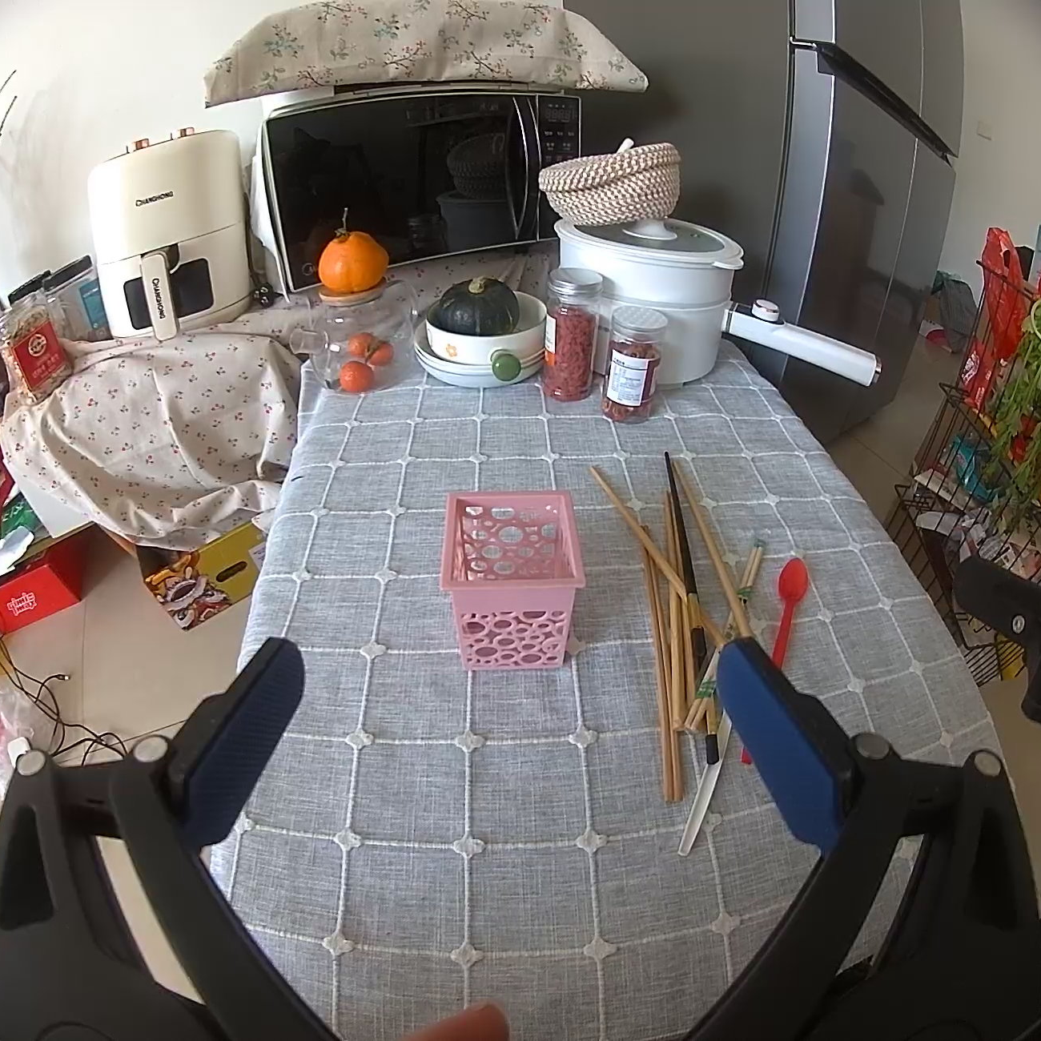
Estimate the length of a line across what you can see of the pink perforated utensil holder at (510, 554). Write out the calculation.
Real size ~ 11.5 cm
Opposite edges: (511, 493), (513, 668)
Size in pixels = sqrt((513 - 511)**2 + (668 - 493)**2) = 175 px
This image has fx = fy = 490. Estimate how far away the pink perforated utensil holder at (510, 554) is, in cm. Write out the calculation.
Depth = focal length * real size / size in pixels = 490 * 11.5 / 175 = 32.2 cm
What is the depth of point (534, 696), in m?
0.31
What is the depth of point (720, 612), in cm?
34.8
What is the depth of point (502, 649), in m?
0.30
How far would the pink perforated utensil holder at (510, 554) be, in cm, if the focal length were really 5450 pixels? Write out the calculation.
Depth = focal length * real size / size in pixels = 5450 * 11.5 / 175 = 358.1 cm
